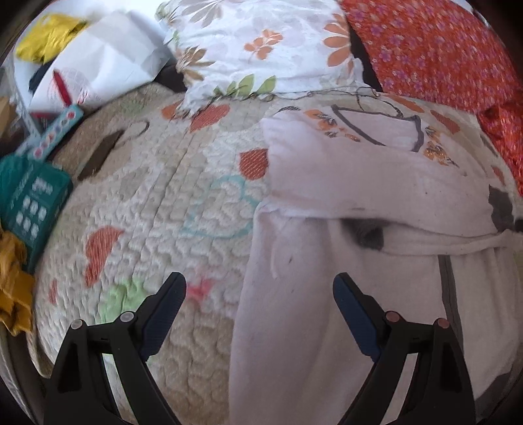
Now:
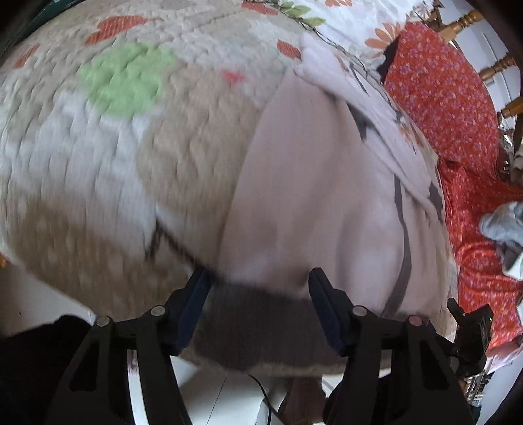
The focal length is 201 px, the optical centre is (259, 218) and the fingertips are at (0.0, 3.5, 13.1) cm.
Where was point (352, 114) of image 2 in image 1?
[352, 230]
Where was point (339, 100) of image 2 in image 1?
[326, 222]
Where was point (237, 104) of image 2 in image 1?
[210, 328]
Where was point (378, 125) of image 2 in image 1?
[391, 214]
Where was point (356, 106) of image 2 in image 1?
[351, 216]
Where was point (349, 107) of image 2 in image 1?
[344, 222]
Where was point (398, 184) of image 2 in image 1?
[446, 261]
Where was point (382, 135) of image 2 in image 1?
[404, 222]
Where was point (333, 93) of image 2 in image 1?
[315, 217]
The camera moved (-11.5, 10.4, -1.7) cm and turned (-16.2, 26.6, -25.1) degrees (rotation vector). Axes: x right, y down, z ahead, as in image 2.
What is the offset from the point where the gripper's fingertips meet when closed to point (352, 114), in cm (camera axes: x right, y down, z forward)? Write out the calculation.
In image 1: (352, 230)
Lens distortion: too large to triangulate
Depth by eye: about 20.5 cm
Right of the camera: about 11.6 cm
Down from the camera: about -12.8 cm
From the fingertips = (right, down, depth) - fingertips = (11.6, -12.8, 20.5) - (0.0, 3.5, 13.1) = (11.6, -16.3, 7.4) cm
Is that point where the fingertips would close? no
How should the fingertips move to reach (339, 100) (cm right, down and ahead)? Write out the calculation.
In image 1: (326, 222)
Lens distortion: too large to triangulate
Depth by eye: about 20.3 cm
Right of the camera: about 9.9 cm
Down from the camera: about -14.5 cm
From the fingertips = (right, down, depth) - fingertips = (9.9, -14.5, 20.3) - (0.0, 3.5, 13.1) = (9.9, -18.0, 7.2) cm
Is that point where the fingertips would close? no
